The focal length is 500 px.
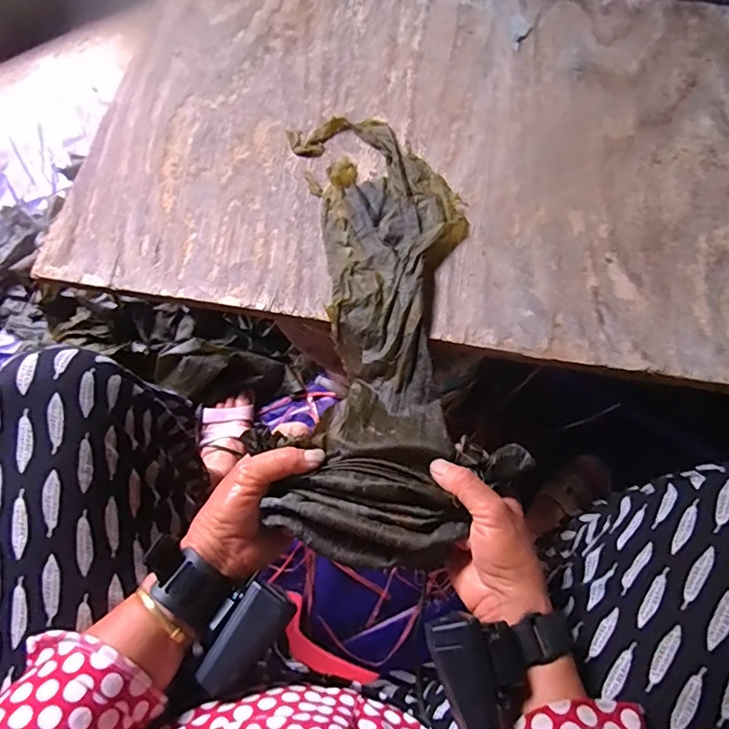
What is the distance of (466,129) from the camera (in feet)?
1.66

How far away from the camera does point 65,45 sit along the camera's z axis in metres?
1.17

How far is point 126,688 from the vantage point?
30.7cm

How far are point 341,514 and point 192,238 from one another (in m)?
0.30

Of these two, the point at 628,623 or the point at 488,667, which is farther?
the point at 628,623

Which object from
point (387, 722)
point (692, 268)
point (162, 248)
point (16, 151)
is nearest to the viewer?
point (387, 722)

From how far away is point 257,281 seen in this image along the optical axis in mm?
465

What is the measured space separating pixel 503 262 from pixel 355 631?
553 mm

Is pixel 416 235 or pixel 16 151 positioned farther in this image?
pixel 16 151

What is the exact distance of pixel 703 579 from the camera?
1.048 ft

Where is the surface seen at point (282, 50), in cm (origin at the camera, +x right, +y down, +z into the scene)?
(-9.1, -35.0, 55.9)

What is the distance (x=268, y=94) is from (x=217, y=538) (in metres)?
0.45

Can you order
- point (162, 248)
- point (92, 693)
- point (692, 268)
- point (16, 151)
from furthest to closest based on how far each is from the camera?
point (16, 151), point (162, 248), point (692, 268), point (92, 693)

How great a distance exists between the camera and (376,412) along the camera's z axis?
16.25 inches

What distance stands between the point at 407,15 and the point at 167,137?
302 mm

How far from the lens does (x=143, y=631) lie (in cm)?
32.4

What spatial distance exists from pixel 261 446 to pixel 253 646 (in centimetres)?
13.5

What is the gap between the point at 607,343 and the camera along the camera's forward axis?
1.368 ft

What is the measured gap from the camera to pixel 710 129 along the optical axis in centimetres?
48.5

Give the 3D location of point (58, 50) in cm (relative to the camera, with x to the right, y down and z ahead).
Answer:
(-69.3, -71.2, 115.5)

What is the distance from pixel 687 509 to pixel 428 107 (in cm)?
43.8

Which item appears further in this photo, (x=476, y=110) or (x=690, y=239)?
(x=476, y=110)

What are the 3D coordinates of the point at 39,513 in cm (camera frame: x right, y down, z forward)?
(-22.2, 10.2, 35.4)
